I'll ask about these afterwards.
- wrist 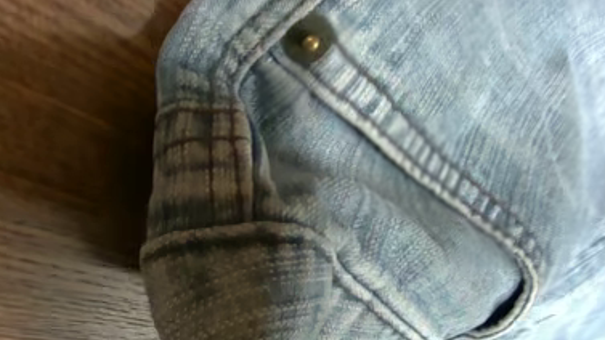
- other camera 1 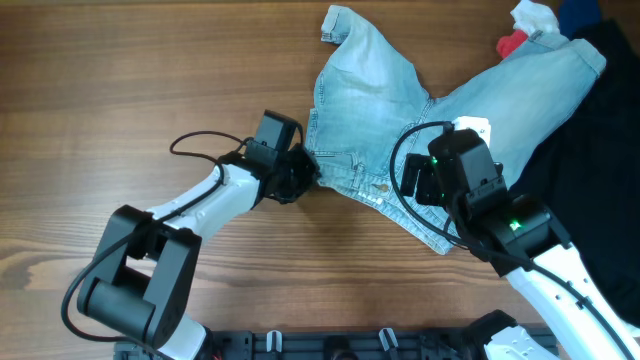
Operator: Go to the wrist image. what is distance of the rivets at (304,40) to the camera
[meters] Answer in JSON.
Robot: {"value_m": 0.095}
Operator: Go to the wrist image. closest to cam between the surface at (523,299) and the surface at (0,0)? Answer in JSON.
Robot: {"value": "surface at (0,0)"}
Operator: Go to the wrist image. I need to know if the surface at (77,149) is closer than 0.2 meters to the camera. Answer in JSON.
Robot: {"value": true}
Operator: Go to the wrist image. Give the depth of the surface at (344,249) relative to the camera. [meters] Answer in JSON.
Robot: {"value_m": 0.120}
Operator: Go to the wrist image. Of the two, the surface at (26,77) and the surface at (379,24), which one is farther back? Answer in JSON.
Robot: {"value": "surface at (379,24)"}
